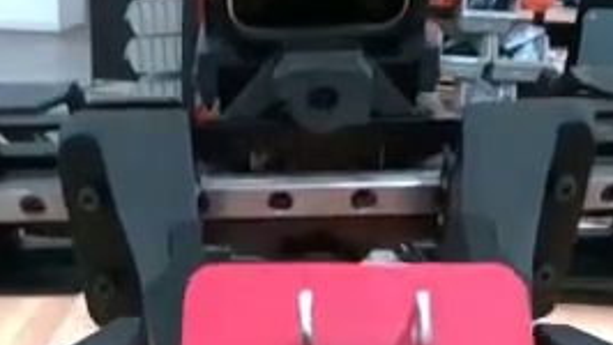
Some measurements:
The point at x=162, y=44 sits 261.7 cm from the camera.
The point at x=162, y=44 and the point at x=404, y=14 are 252.2 cm apart.
The nearer to the camera, of the point at x=286, y=93 and the point at x=266, y=293, is the point at x=266, y=293.
Taking depth into account, the point at x=86, y=102 and the point at x=169, y=51 are 251.2 cm apart.
The picture puts the point at x=86, y=102 at a depth of 16.9 cm.
The point at x=404, y=14 has a depth from the camera of 18.6 cm.
The camera sees the point at x=169, y=51 at a depth of 261.0 cm.
Measured from the camera, the point at x=422, y=1 is 18.4 cm away.
